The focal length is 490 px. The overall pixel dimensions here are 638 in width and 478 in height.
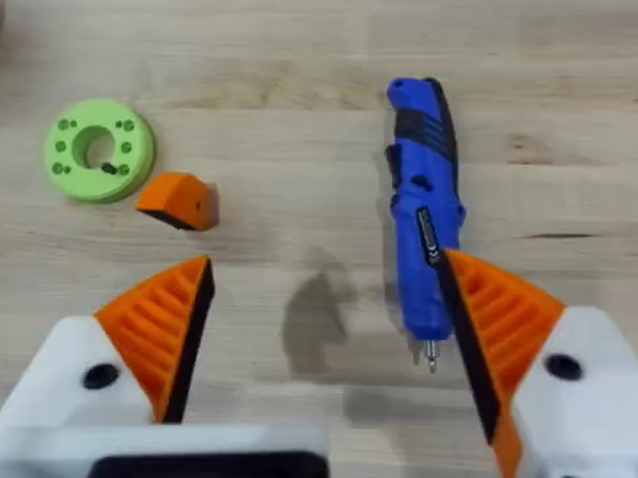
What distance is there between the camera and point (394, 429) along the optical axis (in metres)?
0.376

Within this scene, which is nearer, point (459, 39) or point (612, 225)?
point (612, 225)

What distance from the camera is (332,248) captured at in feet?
1.309

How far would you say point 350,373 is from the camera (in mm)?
385

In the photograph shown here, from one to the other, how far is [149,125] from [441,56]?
10.26 inches

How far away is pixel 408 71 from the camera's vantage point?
415 mm

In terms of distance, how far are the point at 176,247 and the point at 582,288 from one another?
32.9cm

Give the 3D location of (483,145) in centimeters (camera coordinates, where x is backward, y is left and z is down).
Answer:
(-40.2, -13.6, -7.8)

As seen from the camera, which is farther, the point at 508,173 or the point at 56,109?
the point at 56,109

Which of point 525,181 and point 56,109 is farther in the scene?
point 56,109

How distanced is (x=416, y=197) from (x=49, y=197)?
313 millimetres

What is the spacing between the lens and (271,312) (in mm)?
396

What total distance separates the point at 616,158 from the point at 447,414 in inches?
9.71

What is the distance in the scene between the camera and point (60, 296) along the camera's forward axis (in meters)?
0.410

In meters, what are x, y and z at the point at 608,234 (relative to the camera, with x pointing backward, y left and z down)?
(-0.385, -0.229, -0.004)

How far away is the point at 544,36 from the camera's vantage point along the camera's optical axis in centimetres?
41.1

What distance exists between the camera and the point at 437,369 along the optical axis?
38.0cm

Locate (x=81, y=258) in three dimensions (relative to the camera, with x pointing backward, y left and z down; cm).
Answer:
(-41.3, 20.2, 1.6)

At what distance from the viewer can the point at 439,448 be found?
372mm

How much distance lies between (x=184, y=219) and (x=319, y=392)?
17.0 centimetres

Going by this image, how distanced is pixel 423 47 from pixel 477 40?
0.153 ft
